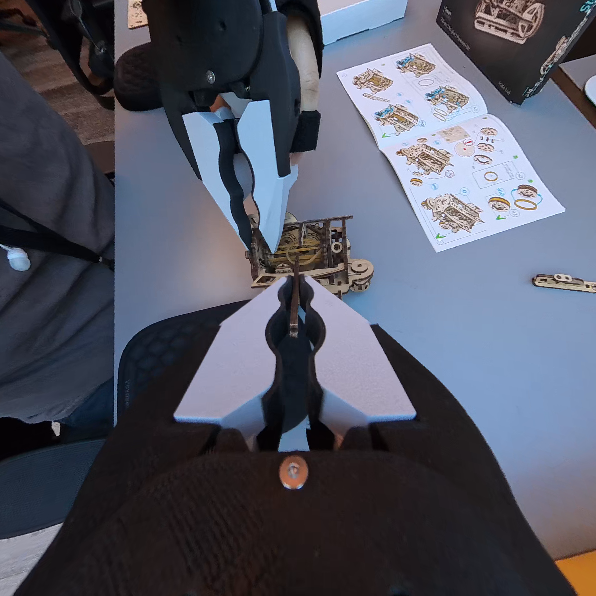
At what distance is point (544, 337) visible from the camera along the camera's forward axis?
0.741ft

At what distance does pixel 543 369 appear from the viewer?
8.59 inches

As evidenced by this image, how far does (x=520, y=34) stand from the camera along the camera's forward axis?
0.906 feet

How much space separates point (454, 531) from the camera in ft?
0.140

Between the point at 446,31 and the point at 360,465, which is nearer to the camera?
the point at 360,465

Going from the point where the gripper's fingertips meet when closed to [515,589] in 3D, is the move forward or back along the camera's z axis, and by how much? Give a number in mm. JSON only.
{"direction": "back", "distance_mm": 116}

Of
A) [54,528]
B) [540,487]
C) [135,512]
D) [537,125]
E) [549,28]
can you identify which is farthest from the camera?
[54,528]

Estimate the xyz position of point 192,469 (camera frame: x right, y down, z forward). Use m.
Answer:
(-0.021, 0.035, 0.051)

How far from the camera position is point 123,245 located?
30.0 cm

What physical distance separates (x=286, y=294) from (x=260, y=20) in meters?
0.131

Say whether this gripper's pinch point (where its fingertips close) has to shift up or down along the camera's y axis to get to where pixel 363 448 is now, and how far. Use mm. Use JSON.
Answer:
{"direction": "down", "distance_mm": 47}

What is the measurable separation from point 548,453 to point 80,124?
2213 millimetres

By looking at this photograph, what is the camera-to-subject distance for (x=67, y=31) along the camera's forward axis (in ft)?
2.896

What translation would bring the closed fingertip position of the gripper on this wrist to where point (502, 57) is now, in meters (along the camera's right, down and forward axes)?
(0.248, -0.277, 0.149)

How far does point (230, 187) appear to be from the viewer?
0.612 feet

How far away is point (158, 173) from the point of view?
1.086 feet

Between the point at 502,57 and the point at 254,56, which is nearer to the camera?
the point at 254,56

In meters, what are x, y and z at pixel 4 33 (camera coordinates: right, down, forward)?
(-2.084, -1.880, 1.774)

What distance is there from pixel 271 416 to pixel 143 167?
391 mm

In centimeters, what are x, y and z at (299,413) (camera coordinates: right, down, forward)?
(0.1, 9.7, 21.1)

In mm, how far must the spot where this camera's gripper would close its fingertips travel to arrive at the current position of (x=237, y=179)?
118

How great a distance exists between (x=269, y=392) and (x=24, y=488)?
0.502 m

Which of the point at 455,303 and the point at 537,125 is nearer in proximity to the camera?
the point at 455,303

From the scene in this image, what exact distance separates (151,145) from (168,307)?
0.244 metres

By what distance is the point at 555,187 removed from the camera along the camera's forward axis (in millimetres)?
271

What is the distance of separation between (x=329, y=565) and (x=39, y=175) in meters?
0.366

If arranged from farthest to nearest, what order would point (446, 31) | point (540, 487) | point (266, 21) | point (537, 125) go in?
point (446, 31) → point (537, 125) → point (540, 487) → point (266, 21)
